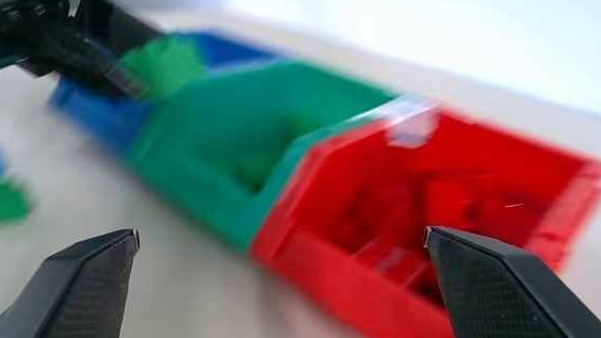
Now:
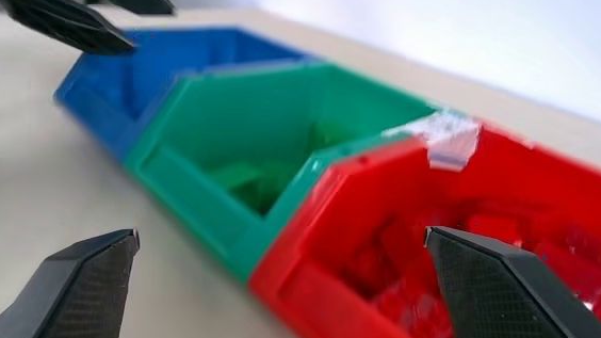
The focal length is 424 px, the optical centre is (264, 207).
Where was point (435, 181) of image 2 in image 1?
[398, 157]
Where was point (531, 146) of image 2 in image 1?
[471, 123]
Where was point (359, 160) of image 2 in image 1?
[333, 142]
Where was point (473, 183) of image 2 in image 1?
[429, 157]
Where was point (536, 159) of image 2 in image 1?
[477, 133]
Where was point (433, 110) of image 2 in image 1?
[390, 98]
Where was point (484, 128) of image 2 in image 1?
[433, 111]
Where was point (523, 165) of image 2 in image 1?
[469, 139]
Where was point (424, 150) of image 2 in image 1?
[386, 131]
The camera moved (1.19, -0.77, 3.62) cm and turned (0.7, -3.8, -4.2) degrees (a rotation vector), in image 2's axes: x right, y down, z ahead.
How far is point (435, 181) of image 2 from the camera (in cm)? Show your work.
Match in image 1: (398, 157)
Lens distortion: small
With the camera's turn undone = (398, 157) rotated by (-0.7, 3.8, 4.2) degrees = (433, 172)
Parallax in y = 172 - 181 = -9 px, too small to triangulate
Depth by eye ~ 24.0 cm
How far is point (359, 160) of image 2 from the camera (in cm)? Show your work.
Match in image 1: (333, 142)
Lens distortion: small
With the camera's turn undone = (333, 142) rotated by (-0.7, 3.8, 4.2) degrees = (367, 153)
Parallax in x = 367 - 359 = 8 px, too small to triangulate
Depth by eye ~ 19.5 cm
